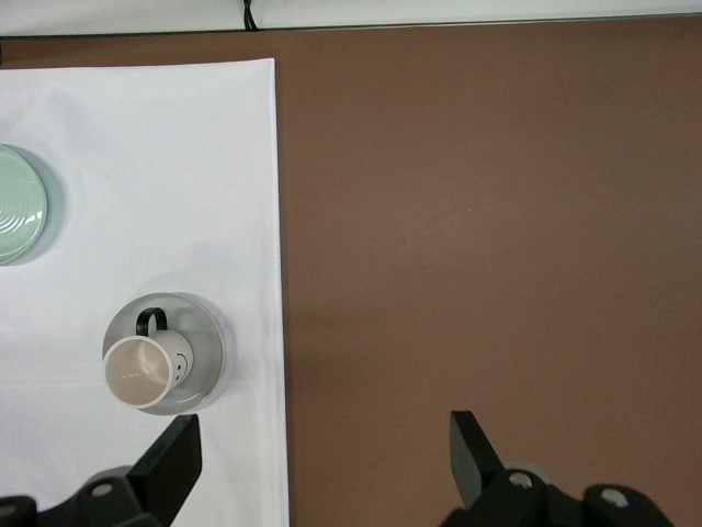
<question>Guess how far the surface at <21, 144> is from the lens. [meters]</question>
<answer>About 0.650 meters</answer>
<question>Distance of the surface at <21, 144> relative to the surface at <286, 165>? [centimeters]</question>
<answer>About 41.5 centimeters</answer>
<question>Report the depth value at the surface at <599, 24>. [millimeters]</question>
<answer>About 623 millimeters</answer>
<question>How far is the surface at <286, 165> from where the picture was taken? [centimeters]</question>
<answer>About 63.9 centimeters</answer>
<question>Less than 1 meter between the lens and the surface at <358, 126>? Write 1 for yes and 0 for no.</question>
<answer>1</answer>
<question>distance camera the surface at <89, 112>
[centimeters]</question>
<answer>About 64.7 centimeters</answer>
